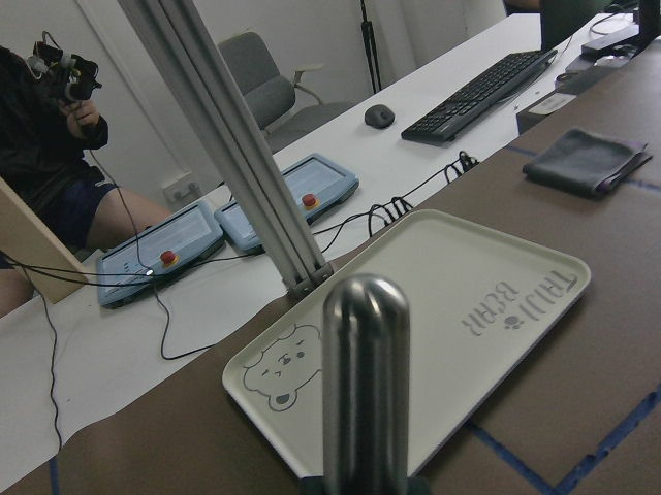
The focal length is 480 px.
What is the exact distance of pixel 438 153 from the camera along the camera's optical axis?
1066 millimetres

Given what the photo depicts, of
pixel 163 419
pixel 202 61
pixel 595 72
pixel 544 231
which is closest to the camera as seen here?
pixel 202 61

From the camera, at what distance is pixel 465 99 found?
1171 millimetres

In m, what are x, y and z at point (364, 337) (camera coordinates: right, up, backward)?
(0.008, -0.021, -0.113)

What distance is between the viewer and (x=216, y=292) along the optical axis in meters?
0.872

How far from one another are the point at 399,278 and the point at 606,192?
0.988ft

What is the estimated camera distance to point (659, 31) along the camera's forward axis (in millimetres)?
957

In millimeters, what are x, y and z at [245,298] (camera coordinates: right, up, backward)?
(-148, -84, -831)

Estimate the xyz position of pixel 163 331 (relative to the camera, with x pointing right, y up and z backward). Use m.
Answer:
(-0.289, -0.140, -0.829)

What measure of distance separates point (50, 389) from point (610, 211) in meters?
0.892

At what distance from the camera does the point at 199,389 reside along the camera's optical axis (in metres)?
0.591

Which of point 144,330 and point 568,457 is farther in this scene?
point 144,330

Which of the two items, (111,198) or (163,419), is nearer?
(163,419)

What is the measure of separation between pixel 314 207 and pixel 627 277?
0.608 m

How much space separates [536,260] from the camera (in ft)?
1.922

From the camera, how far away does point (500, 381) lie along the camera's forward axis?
464 millimetres

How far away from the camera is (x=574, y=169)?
26.83 inches

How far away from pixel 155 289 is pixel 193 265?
85mm

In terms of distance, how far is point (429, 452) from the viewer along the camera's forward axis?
16.86 inches

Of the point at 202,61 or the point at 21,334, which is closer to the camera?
the point at 202,61

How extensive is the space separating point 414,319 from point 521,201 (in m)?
0.258

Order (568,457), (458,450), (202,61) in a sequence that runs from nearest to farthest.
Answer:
(568,457) → (458,450) → (202,61)

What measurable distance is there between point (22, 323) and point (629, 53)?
1.391m
